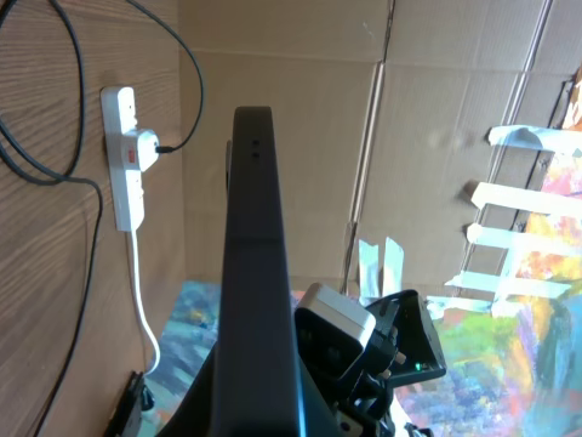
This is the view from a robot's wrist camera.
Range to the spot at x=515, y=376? I'd say 124.0 centimetres.
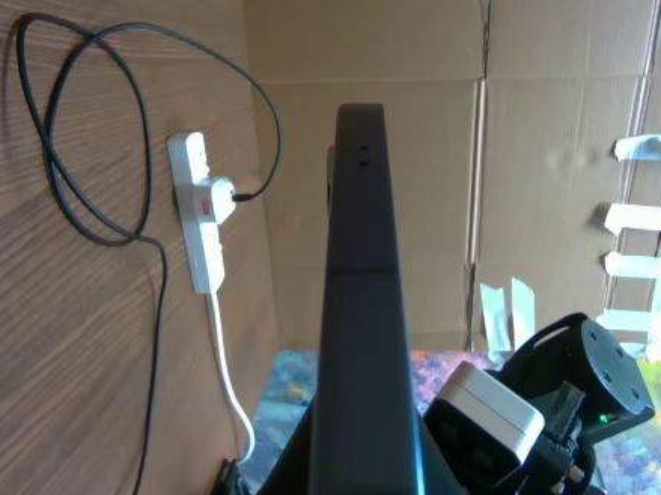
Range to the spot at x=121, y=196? I'd say 48.4 centimetres.
